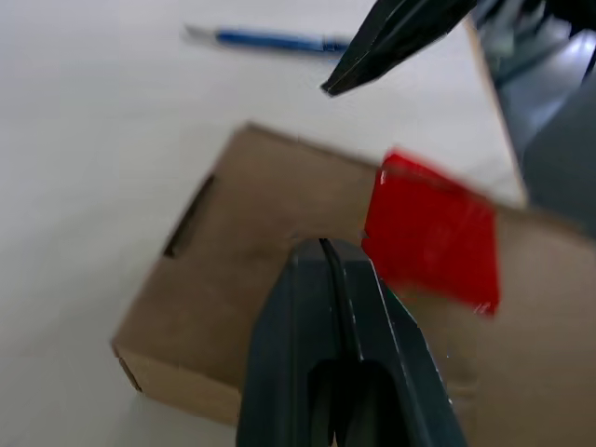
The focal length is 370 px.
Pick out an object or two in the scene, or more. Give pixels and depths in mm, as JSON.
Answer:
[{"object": "red tape", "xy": [430, 233], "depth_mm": 106}, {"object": "box", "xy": [270, 209], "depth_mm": 112}]

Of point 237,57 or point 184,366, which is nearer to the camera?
point 184,366

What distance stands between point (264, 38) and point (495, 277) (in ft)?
0.74

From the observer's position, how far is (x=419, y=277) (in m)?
0.10

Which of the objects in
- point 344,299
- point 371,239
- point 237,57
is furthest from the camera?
point 237,57

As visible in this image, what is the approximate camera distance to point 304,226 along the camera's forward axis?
10.7 centimetres

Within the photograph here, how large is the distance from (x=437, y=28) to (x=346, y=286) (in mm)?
93

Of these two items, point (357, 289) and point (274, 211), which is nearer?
point (357, 289)

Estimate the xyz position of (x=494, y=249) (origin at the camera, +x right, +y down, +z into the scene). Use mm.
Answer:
(58, 7, 107)

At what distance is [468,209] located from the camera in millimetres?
113

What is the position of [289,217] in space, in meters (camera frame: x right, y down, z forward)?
(-0.003, -0.002, 0.110)

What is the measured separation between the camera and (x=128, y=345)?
0.08m

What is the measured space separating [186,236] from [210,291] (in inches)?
0.80

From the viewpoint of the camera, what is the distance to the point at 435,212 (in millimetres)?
111

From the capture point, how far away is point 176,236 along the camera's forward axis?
0.10m

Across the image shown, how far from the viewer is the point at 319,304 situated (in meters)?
0.07

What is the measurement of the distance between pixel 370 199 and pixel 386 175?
0.01m

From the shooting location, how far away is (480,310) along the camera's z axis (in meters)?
0.10
